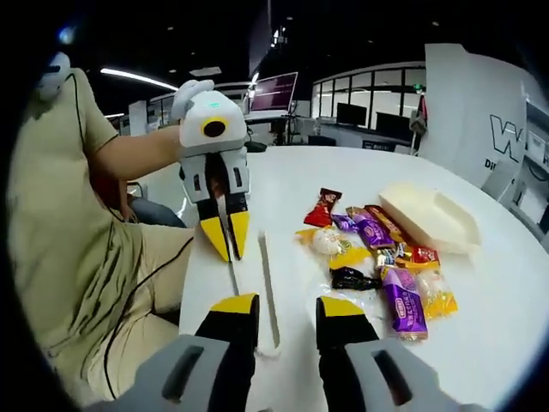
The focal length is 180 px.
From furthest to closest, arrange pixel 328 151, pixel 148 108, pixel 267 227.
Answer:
pixel 148 108 → pixel 328 151 → pixel 267 227

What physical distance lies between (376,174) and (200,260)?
0.463 m

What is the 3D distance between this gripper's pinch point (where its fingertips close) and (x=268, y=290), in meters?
0.037

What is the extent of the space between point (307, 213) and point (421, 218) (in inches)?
8.14

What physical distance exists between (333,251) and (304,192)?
17.1 centimetres

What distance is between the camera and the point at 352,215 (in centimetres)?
24.2

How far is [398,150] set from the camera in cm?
203.0

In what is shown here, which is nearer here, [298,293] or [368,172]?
[298,293]

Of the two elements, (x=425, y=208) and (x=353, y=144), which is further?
(x=353, y=144)

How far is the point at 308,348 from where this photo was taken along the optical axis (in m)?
0.105

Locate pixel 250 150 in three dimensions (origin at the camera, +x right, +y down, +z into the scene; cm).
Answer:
(-12.1, -23.0, 60.3)

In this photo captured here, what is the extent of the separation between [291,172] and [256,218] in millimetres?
204

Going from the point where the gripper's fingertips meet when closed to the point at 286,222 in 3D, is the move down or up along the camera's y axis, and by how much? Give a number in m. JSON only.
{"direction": "up", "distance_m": 0.046}

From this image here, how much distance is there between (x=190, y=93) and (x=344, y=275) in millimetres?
237

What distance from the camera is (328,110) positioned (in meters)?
4.875

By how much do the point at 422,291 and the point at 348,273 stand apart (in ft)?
0.259

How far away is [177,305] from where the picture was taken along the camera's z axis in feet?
0.919

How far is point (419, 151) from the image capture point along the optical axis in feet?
6.474

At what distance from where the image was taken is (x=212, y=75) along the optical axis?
3626 millimetres

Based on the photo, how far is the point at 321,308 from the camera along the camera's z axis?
10.1 cm

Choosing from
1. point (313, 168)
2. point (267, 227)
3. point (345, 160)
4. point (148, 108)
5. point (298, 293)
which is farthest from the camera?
point (148, 108)

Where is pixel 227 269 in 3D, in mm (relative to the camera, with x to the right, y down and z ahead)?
(-57, 54, 172)

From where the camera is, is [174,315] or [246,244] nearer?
[246,244]

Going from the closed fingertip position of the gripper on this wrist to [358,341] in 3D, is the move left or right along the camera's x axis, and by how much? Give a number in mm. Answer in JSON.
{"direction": "right", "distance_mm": 21}

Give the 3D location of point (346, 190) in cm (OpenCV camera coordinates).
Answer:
(12.2, -5.1, 34.1)

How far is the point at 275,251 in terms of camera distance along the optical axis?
0.196 m

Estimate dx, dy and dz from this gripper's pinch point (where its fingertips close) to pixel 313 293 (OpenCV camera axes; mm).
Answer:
(15, 14, 21)
